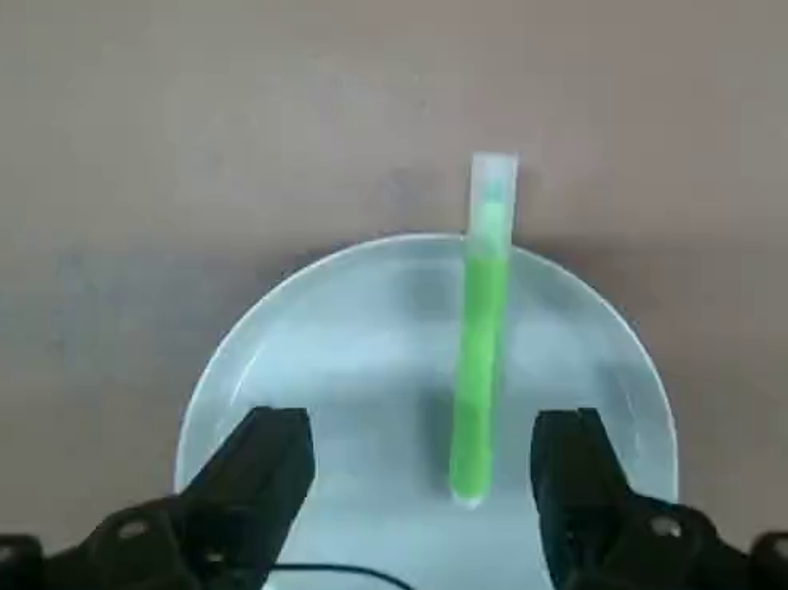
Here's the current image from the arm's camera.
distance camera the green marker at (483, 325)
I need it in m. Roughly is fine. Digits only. 0.22
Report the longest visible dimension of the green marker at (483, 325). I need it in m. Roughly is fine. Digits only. 0.14
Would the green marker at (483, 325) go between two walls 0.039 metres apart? Yes.
